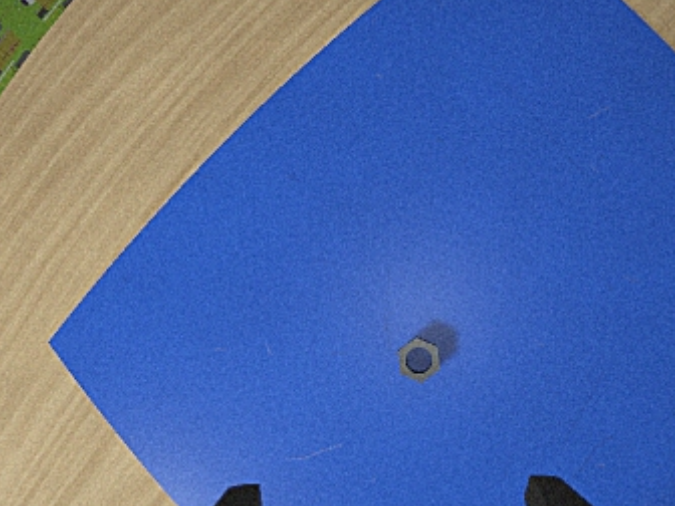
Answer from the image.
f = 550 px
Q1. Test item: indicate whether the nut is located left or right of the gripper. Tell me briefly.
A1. The nut lies to the gripper's right.

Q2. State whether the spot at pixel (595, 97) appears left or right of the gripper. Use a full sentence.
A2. To line up with the spot at pixel (595, 97), the gripper must shift right.

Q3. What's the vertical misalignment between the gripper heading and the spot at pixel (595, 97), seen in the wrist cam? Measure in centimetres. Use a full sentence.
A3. Looking through the wrist camera, the vertical separation between the gripper's forward line and the spot at pixel (595, 97) is 6.1 cm up.

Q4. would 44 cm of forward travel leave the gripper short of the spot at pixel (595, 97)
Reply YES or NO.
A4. NO

